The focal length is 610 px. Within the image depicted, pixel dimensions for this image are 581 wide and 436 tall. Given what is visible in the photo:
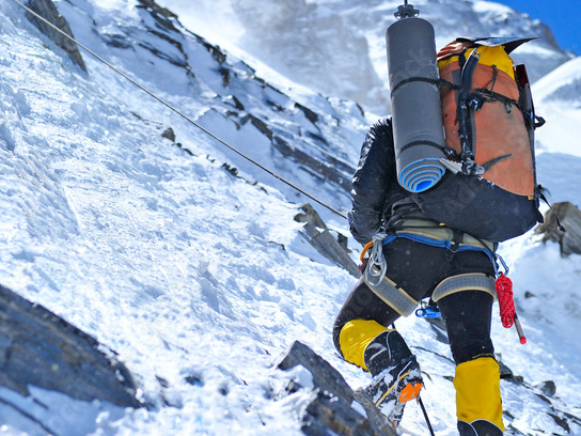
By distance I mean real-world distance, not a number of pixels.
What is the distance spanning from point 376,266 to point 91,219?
2.21 m

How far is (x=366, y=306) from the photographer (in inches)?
149

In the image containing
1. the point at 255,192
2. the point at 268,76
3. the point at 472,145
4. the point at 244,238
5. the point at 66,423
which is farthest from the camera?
the point at 268,76

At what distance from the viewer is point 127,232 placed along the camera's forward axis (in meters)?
4.83

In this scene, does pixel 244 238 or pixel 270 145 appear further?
pixel 270 145

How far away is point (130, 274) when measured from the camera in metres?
3.96

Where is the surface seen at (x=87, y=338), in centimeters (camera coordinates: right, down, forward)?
(-92, 54, 274)

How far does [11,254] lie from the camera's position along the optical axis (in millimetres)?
3038

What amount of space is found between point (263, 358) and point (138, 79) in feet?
38.6

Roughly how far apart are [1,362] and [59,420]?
34 cm

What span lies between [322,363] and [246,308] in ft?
5.58

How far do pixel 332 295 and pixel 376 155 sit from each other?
2.96 m

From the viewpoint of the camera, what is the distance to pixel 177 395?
2.75 m

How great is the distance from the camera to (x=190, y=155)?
9.11 metres

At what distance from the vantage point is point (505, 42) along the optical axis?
391cm

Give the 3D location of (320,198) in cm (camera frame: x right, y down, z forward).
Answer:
(70, -49, 1467)

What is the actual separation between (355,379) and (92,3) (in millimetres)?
15682

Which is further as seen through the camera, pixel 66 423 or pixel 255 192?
pixel 255 192

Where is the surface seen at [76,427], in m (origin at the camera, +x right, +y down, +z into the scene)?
(-0.81, 0.79, 2.33)

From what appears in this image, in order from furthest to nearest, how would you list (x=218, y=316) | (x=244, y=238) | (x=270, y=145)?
(x=270, y=145), (x=244, y=238), (x=218, y=316)

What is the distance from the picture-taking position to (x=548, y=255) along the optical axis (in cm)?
1284

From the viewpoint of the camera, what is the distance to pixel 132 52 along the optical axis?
608 inches
